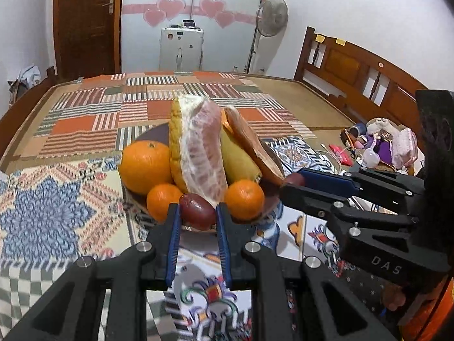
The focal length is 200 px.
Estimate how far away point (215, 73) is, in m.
1.272
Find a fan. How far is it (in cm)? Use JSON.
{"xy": [271, 17], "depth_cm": 133.2}
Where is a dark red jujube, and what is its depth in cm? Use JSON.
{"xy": [196, 211], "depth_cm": 11.6}
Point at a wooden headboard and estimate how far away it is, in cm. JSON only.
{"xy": [361, 76], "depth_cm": 91.9}
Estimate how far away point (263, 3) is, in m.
1.237
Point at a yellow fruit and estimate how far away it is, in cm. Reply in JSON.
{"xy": [237, 160], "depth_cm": 20.0}
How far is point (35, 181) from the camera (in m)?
0.209
